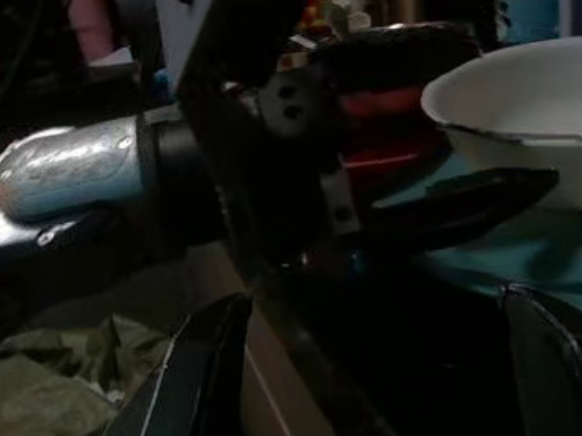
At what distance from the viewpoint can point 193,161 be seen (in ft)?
0.724

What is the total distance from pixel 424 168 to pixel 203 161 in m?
0.162

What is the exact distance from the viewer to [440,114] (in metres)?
0.303

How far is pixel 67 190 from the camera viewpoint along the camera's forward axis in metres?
0.217

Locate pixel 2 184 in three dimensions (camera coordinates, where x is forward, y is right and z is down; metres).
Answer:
(0.219, -0.097, -0.012)

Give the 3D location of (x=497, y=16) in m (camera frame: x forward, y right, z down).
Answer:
(0.707, 0.234, -0.229)

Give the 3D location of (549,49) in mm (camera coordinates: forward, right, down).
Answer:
(359, 150, -98)

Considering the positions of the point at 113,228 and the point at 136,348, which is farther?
the point at 136,348

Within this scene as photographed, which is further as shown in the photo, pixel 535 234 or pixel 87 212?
pixel 535 234

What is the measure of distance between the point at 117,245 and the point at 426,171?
0.181 m

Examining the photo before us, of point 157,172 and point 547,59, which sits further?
point 547,59

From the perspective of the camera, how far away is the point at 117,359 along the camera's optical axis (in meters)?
1.172

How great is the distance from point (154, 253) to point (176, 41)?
0.081 m

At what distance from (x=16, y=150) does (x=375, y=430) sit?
154 mm

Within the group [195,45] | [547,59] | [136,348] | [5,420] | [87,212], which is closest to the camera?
[195,45]

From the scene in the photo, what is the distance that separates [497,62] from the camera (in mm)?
355

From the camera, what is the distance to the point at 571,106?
34.6cm

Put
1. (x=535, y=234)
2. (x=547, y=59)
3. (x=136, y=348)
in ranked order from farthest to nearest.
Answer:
(x=136, y=348) > (x=547, y=59) > (x=535, y=234)

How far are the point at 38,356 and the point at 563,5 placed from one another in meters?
1.026

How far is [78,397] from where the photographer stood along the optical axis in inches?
40.36

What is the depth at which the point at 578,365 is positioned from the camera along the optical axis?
0.264 feet

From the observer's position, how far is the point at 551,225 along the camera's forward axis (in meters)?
0.272

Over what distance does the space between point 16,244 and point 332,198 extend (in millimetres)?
106
